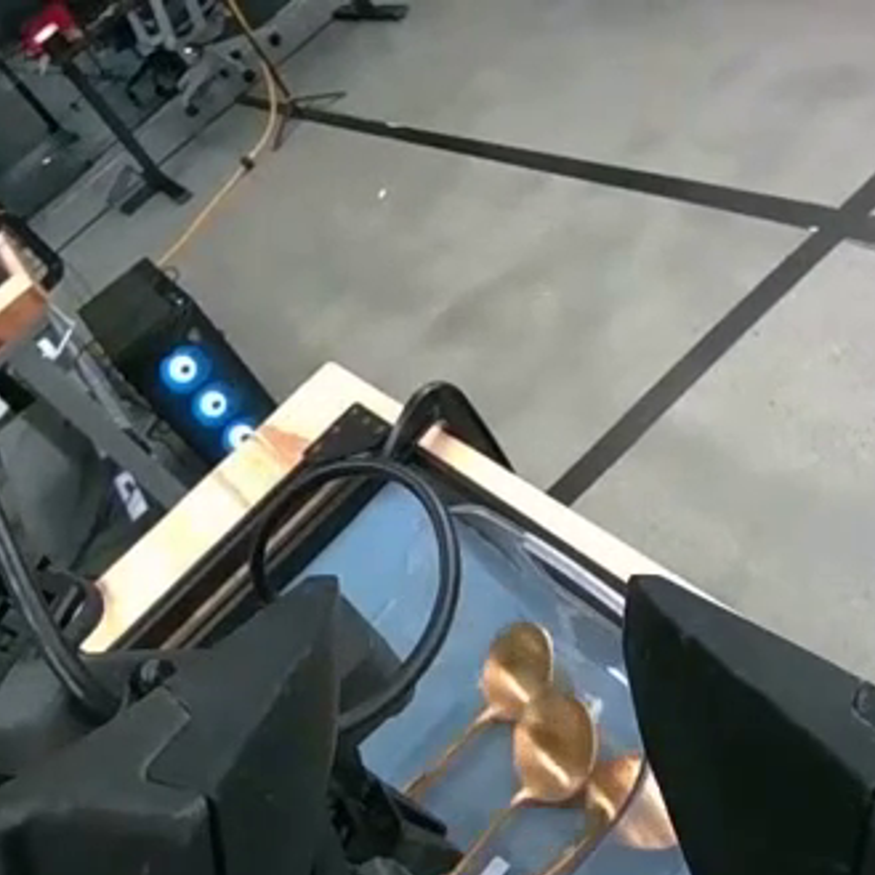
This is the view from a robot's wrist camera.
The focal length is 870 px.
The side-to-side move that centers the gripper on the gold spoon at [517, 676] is 0.039 m to the right.
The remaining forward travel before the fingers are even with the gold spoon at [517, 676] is 0.287 m.
